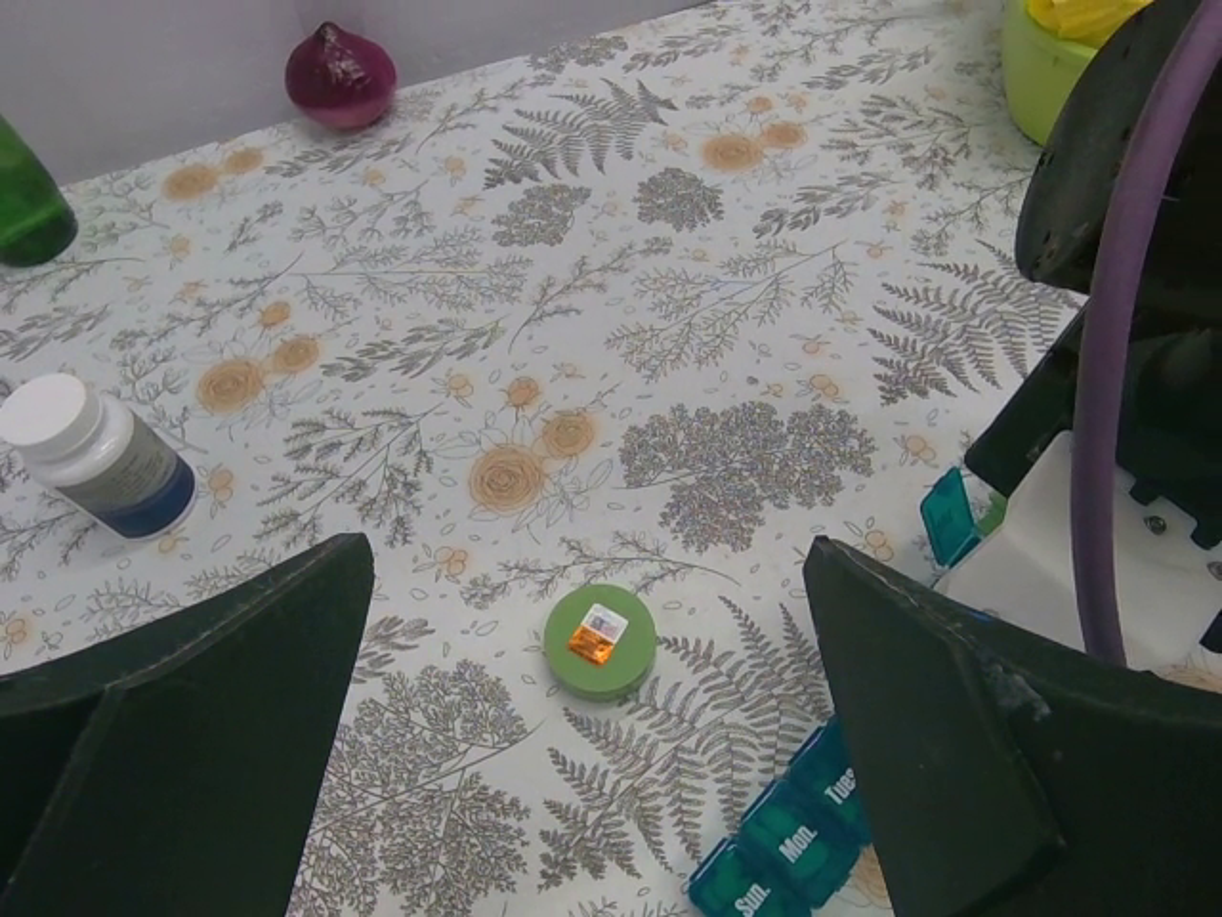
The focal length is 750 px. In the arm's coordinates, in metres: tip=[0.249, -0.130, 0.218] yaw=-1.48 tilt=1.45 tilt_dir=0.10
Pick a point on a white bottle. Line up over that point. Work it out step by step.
White bottle: pixel (79, 440)
Where the gripper would land: (610, 763)
Offset right in the image ≈ -0.232 m
Offset up in the image ≈ 0.118 m
Image right, in the arm's axes = (cos(yaw), sin(yaw)) = (cos(-1.48), sin(-1.48)) = (0.091, -0.996)
Image up, in the arm's axes = (-sin(yaw), cos(yaw)) = (0.996, 0.091)
Move = offset right * image right + offset up * image up = -0.232 * (0.091, -0.996) + 0.118 * (0.996, 0.091) = (0.096, 0.242) m
Goal = tip + move = (0.249, -0.130) + (0.096, 0.242) = (0.345, 0.112) m
Length of the move = sqrt(0.096^2 + 0.242^2) = 0.260 m
Lined up already (within 0.02 m)? 0.260 >= 0.02, so no
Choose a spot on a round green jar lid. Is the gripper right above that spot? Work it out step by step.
Round green jar lid: pixel (613, 679)
Where the gripper would land: (610, 763)
Offset right in the image ≈ 0.002 m
Offset up in the image ≈ 0.031 m
Image right, in the arm's axes = (cos(yaw), sin(yaw)) = (cos(-1.48), sin(-1.48)) = (0.091, -0.996)
Image up, in the arm's axes = (-sin(yaw), cos(yaw)) = (0.996, 0.091)
Move = offset right * image right + offset up * image up = 0.002 * (0.091, -0.996) + 0.031 * (0.996, 0.091) = (0.031, 0.001) m
Goal = tip + move = (0.249, -0.130) + (0.031, 0.001) = (0.280, -0.129) m
Length of the move = sqrt(0.031^2 + 0.001^2) = 0.031 m
Lined up (within 0.02 m)? 0.031 >= 0.02, so no
